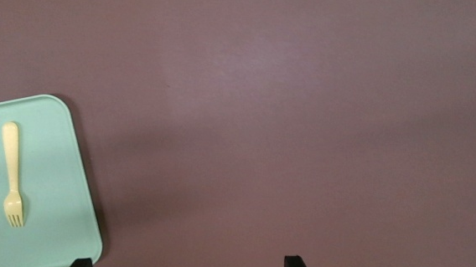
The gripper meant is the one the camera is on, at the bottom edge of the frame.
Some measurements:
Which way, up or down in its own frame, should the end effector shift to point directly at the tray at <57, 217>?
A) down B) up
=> A
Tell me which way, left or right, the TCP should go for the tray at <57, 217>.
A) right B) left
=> B
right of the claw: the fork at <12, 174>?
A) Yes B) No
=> B
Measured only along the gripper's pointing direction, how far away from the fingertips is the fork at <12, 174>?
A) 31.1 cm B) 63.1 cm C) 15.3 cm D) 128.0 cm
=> A
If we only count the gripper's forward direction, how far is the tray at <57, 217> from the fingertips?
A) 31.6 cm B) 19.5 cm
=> A
